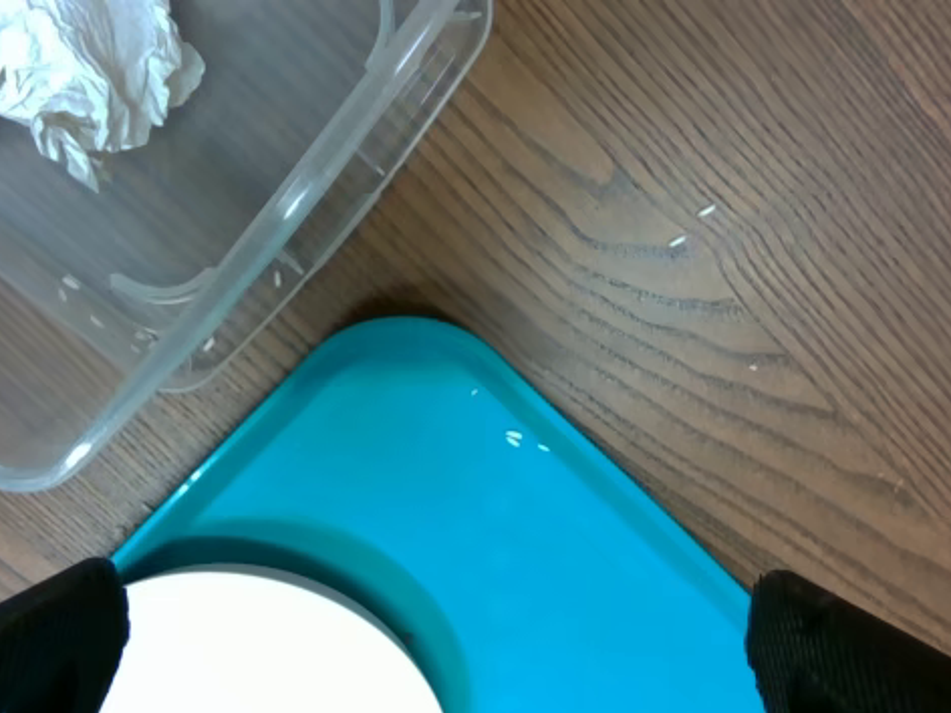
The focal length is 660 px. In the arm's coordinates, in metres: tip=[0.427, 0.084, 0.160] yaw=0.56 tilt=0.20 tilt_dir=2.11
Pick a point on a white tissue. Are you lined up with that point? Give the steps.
White tissue: at (85, 67)
Spot straight below the gripper: (437, 347)
Offset right in the picture ≈ -0.102 m
Offset up in the picture ≈ 0.091 m
Picture right, in the arm's axes = (cos(yaw), sin(yaw)) = (cos(0.56), sin(0.56)) = (0.847, 0.531)
Picture up, in the arm's axes = (-sin(yaw), cos(yaw)) = (-0.531, 0.847)
Move = offset right × picture right + offset up × picture up = -0.102 × (0.847, 0.531) + 0.091 × (-0.531, 0.847) = (-0.135, 0.023) m
Target = tip + move = (0.427, 0.084) + (-0.135, 0.023) = (0.292, 0.107) m
Length of the move = √((-0.135)² + 0.023²) = 0.137 m
Lined up (within 0.02 m)? 0.137 ≥ 0.02, so no
